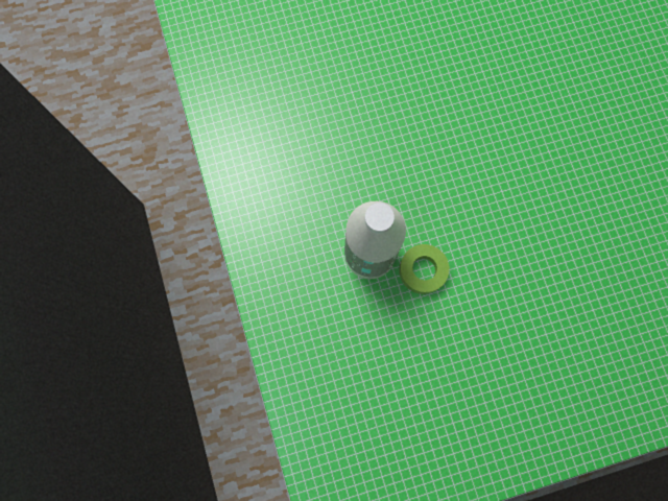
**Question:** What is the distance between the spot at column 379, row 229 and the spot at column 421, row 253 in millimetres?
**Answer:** approximately 179 mm

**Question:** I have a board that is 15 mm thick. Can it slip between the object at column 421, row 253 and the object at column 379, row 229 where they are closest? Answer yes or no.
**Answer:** no

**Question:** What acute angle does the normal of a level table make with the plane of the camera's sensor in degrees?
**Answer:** approximately 78°

